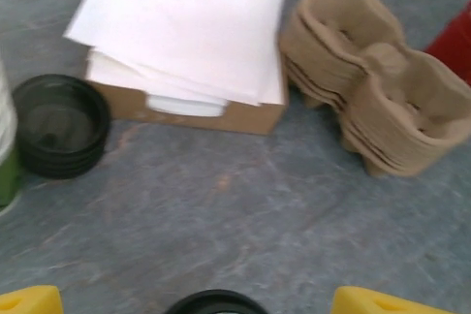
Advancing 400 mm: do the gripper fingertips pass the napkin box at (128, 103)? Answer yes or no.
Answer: yes
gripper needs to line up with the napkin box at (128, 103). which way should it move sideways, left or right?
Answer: left
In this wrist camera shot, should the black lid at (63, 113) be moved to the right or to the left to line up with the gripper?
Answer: right
